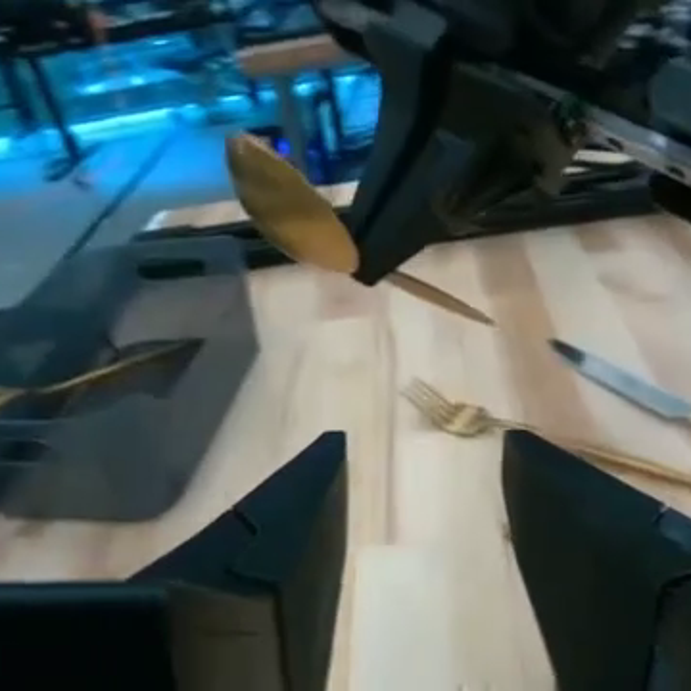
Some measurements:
If crop_x is updated from the gold spoon seen at (296, 221)'s center x to the thin fork seen at (463, 419)'s center x, does the crop move toward the right or left?
[A] left
[B] right

B

Reading the image from right to left, which do you come to first, the gold spoon seen at (296, 221) or the thin fork seen at (463, 419)?
[A] the gold spoon
[B] the thin fork

B

Suppose a leash fixed at the camera lets a toy go as far as the gold spoon seen at (296, 221) at most. Could the toy get to the thin fork seen at (463, 419)?
[A] yes
[B] no

B

